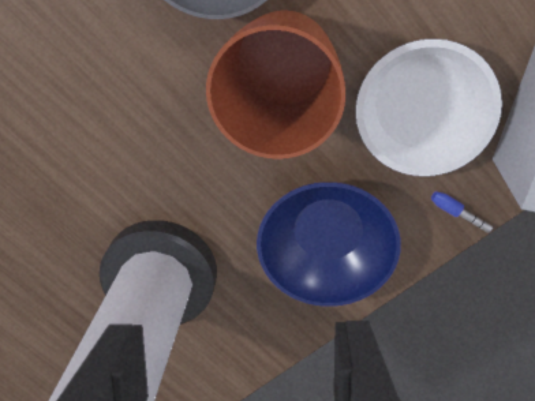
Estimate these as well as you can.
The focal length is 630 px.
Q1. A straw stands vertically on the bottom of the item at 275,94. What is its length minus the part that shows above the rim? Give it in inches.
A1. ~3 inches

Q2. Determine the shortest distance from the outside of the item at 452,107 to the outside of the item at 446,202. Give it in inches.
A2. ~1 inch

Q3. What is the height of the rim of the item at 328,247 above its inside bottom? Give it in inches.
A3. ~1 inch

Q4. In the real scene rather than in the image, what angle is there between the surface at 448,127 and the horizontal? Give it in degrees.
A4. ~0 degrees

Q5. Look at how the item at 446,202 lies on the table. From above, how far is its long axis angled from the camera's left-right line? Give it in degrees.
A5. ~30 degrees

